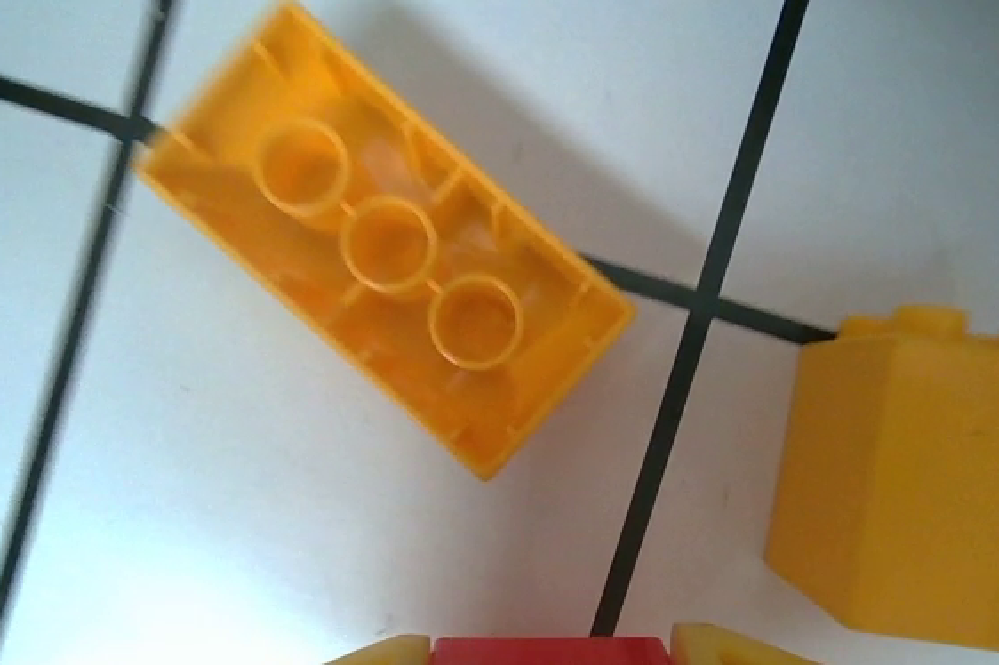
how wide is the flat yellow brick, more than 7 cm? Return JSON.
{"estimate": false}
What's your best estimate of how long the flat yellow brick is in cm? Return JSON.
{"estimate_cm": 6.4}
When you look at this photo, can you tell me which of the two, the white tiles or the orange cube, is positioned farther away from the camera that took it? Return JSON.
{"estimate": "white tiles"}
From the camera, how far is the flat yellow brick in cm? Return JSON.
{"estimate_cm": 9.7}
